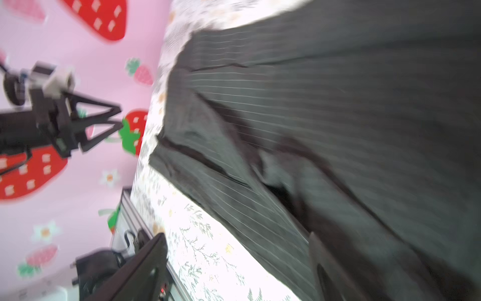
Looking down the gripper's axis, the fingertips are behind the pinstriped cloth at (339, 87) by 6 inches.
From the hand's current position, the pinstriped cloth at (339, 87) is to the right.
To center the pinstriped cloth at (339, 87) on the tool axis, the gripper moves 5 inches to the right and 2 inches up.
